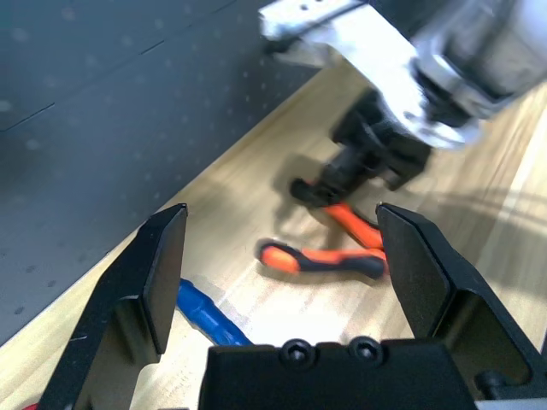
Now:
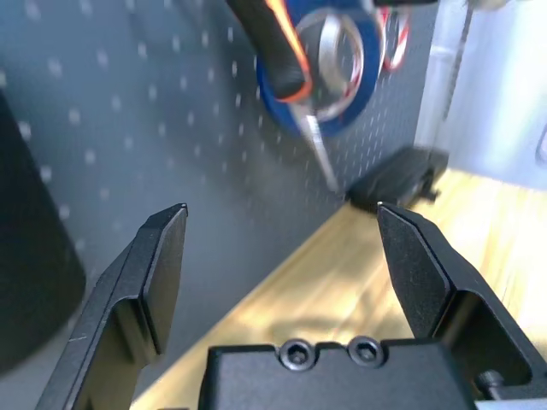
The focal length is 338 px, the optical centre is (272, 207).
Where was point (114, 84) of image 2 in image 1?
out of view
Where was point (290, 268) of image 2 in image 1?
[271, 126]
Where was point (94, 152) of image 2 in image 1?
out of view
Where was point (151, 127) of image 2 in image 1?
out of view
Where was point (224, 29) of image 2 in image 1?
out of view
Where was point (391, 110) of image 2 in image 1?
out of view
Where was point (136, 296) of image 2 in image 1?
on the gripper
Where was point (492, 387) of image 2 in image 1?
on the gripper
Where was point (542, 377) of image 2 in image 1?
on the gripper
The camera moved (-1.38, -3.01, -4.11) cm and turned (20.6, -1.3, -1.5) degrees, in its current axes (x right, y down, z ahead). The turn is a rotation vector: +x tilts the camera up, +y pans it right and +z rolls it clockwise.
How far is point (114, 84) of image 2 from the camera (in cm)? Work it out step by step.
In image 1: out of view, so can't triangulate
Estimated depth ≈ 19.2 cm
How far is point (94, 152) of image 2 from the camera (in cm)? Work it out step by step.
In image 1: out of view, so can't triangulate
Estimated depth ≈ 19.5 cm
